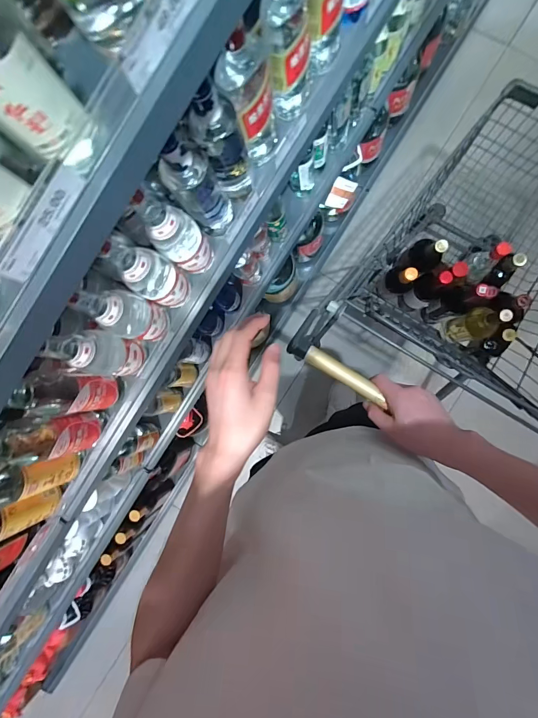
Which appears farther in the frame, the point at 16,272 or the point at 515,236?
the point at 515,236

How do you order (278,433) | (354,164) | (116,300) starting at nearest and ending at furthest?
(116,300) → (354,164) → (278,433)

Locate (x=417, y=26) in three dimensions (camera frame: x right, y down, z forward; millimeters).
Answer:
(387, -867, 910)

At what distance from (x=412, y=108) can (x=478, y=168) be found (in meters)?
0.510

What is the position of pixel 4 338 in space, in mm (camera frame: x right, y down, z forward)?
(-241, -19, 318)

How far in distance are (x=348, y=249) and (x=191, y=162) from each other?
1.083 m

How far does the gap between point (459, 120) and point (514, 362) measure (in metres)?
1.098

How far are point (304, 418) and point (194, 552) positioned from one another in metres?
1.074

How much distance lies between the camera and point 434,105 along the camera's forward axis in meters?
1.331

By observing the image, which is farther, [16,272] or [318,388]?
[318,388]

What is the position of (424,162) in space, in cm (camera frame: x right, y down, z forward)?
(60.4, -76.4, 135.7)

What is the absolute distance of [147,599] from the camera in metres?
0.376

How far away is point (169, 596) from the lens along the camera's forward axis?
0.371m

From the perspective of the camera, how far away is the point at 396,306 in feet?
3.420

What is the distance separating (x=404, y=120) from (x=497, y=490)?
4.505 feet

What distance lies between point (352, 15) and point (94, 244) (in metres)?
0.621

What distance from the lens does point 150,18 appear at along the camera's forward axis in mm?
273

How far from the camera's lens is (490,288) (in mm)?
781

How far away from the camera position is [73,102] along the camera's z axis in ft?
0.879

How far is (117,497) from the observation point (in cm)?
98.8

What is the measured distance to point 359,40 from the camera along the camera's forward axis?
620 millimetres

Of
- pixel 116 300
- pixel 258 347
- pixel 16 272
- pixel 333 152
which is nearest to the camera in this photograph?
pixel 16 272
